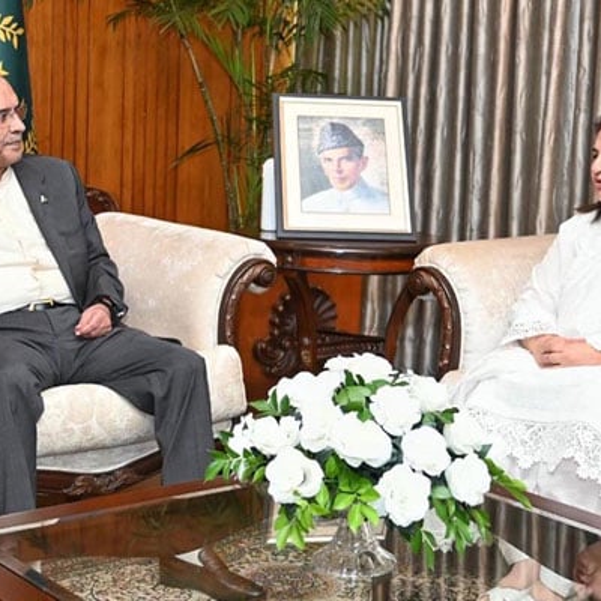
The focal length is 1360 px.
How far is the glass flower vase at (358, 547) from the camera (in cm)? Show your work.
Endpoints: (311, 559), (395, 559)
Physical size ~ 13.9 cm
Size in the image = 395 - 311 = 84 px
Distance from the camera = focal length * physical size / size in the image = 1360 * 13.9 / 84 = 225.0 cm
